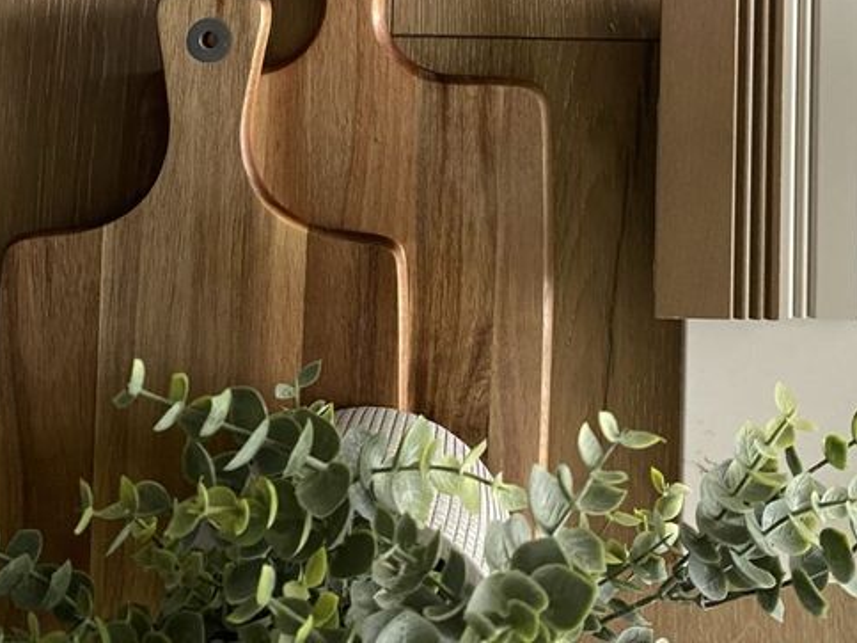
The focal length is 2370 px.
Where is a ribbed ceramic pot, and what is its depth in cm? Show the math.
Position in the image: (442, 505)
Edges: (371, 407), (485, 572)
Apparent size = √((485 − 371)² + (572 − 407)²) = 201 px
Physical size ≈ 8.8 cm
Depth = focal length × physical size / apparent size = 2370 × 8.8 / 201 = 103.8 cm
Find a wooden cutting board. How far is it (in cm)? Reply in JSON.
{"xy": [417, 157], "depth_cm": 115.0}
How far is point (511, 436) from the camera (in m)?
1.142
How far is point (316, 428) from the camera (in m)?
0.971
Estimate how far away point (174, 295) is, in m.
1.117
